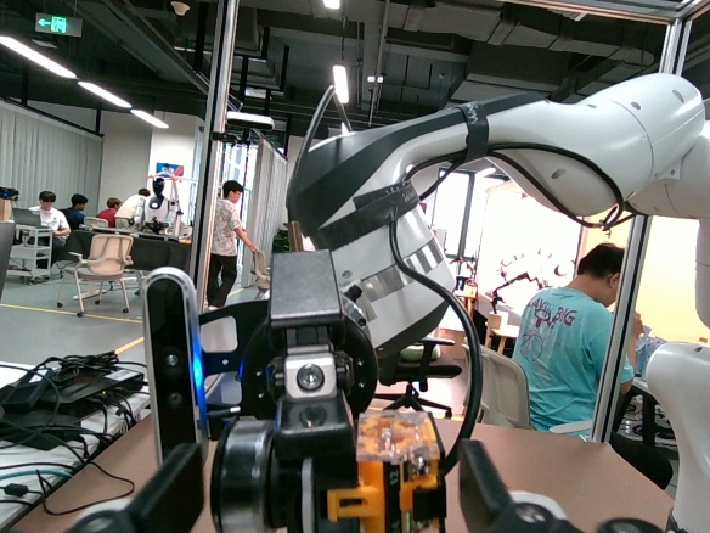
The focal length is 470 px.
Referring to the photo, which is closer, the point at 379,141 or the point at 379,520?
the point at 379,520

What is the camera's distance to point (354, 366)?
0.639ft

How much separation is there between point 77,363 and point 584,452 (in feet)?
4.49

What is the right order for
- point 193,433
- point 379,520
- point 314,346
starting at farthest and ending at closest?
1. point 193,433
2. point 314,346
3. point 379,520

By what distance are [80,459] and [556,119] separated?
99.2 centimetres

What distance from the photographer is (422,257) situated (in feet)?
1.28

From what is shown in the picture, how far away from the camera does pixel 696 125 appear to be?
44.1 cm

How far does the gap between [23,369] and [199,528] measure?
85.4 cm

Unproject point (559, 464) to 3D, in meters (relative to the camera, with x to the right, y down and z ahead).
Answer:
(0.517, 0.499, 1.163)

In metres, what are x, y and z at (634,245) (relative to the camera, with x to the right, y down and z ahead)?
(0.791, -0.060, 1.314)

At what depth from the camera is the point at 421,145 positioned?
412 millimetres

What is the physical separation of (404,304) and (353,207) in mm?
90

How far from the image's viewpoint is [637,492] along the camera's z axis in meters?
1.06

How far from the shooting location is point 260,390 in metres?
0.20

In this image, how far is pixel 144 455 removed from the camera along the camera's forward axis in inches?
37.21

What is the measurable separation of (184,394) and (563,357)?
194.1 cm

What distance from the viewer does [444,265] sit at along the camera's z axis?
0.40 meters

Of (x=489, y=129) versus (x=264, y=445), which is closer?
(x=264, y=445)

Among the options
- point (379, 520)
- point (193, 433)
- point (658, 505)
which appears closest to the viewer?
point (379, 520)

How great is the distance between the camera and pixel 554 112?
42.9 centimetres

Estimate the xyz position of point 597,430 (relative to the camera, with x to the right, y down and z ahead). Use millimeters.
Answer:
(720, 485, 1366)

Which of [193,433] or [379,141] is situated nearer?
[193,433]

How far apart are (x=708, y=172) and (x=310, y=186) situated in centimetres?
37.6
